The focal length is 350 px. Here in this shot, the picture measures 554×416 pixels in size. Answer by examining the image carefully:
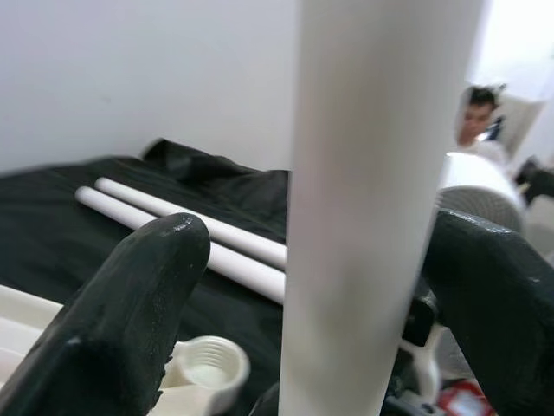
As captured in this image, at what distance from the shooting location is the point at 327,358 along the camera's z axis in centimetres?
8.6

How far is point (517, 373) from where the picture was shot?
63 mm

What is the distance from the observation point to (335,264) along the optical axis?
0.250 ft

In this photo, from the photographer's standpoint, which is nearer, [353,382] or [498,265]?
[498,265]

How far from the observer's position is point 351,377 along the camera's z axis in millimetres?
91

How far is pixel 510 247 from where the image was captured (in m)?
0.069

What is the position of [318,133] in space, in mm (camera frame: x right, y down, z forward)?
(7, -13, 66)

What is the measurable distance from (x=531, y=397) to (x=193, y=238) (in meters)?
0.074

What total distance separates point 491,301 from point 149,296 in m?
0.065

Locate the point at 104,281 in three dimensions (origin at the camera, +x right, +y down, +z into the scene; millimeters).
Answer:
(-32, 14, 63)

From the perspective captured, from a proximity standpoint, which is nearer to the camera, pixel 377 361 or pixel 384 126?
pixel 384 126

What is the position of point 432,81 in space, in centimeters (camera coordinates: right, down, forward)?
(2.6, -2.1, 6.0)

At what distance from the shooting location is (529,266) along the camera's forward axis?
2.58 inches

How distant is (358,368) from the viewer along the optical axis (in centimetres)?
8.9

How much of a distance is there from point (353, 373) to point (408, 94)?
0.068 metres

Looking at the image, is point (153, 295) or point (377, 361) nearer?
point (153, 295)

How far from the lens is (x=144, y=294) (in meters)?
0.063

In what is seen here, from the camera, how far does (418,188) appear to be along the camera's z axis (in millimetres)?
68
